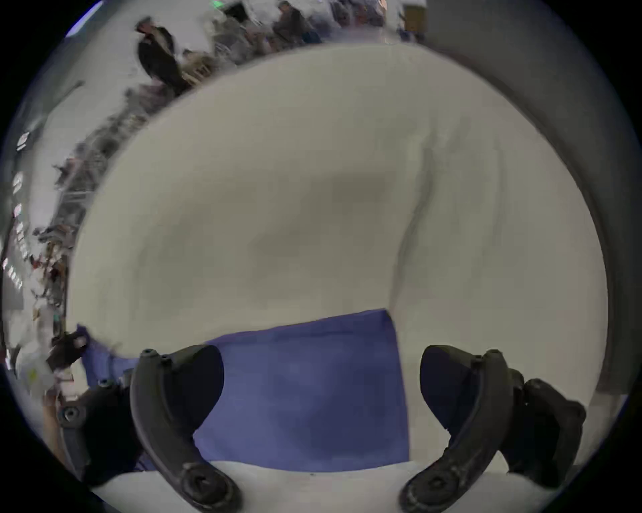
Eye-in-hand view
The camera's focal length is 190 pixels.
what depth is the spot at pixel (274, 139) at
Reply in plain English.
9.9 inches from the camera.
